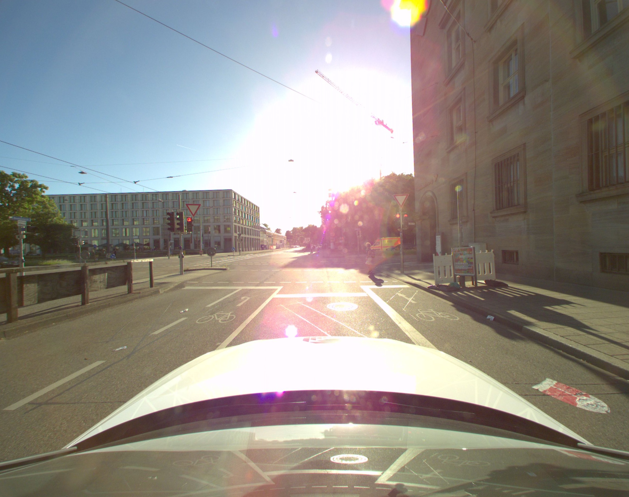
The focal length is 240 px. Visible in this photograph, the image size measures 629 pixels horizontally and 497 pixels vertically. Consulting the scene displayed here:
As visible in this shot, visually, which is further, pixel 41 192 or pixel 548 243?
pixel 41 192

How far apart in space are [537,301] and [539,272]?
12.5 feet

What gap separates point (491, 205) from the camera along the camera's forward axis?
1022 cm

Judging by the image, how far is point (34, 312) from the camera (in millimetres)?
5594

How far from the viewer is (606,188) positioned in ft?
19.7

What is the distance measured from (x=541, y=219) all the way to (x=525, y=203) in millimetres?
862

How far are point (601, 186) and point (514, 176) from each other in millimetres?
3245

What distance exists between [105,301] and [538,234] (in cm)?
1363

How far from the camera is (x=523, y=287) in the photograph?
6778 millimetres

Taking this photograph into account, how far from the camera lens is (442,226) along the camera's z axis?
569 inches

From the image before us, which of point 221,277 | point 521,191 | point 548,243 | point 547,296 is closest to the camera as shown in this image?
point 547,296

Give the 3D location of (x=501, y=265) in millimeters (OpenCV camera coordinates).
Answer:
(7574, 742, 9778)

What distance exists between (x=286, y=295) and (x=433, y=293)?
460 cm

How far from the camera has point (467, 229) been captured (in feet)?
39.4

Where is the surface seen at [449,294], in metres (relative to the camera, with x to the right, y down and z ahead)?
(3.71, 1.32, 6.69)

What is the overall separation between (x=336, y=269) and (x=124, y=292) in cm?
1120

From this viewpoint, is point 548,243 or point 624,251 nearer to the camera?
point 624,251

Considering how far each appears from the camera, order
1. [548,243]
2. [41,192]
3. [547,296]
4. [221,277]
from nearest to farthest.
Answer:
[547,296] → [548,243] → [221,277] → [41,192]

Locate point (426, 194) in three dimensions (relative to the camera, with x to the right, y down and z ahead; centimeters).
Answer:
(751, -364, 1637)

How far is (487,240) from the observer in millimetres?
10469

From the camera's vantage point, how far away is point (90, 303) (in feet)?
20.5

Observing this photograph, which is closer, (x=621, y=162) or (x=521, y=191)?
(x=621, y=162)

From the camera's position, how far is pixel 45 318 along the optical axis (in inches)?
197
